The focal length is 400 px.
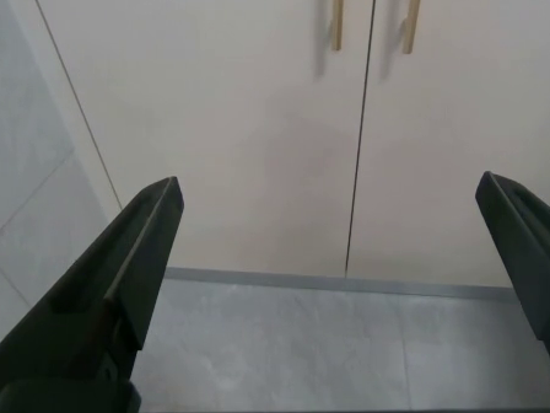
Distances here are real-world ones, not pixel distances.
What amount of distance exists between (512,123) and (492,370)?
1.551 ft

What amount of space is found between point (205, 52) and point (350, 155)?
24.0cm

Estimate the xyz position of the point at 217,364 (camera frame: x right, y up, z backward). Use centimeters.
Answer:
(-11.0, -30.3, -77.4)

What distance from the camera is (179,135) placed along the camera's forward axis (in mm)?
597

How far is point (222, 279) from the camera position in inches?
35.57

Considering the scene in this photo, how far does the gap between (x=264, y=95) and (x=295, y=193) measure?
0.173m

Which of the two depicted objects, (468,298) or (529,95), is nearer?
(529,95)

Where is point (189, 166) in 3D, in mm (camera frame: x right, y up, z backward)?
(-133, 62, -634)

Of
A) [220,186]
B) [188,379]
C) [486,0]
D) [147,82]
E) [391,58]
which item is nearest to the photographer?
[486,0]

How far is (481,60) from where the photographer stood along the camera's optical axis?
45.9 centimetres

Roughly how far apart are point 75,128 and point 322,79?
37.8 cm

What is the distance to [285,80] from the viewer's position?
1.691 feet

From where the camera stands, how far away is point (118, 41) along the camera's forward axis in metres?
0.515

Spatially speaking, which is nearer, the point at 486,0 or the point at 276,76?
the point at 486,0

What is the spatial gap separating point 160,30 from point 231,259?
1.395 ft

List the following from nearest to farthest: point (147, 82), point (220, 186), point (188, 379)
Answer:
point (147, 82), point (220, 186), point (188, 379)

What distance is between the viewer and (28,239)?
559 millimetres

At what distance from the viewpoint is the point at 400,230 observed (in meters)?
0.664

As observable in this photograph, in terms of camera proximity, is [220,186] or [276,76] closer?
[276,76]

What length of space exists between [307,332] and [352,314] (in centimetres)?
10.4

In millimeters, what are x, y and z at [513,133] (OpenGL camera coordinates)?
(318, 98, -514)

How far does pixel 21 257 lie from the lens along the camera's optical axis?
0.550m

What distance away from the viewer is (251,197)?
2.168 feet
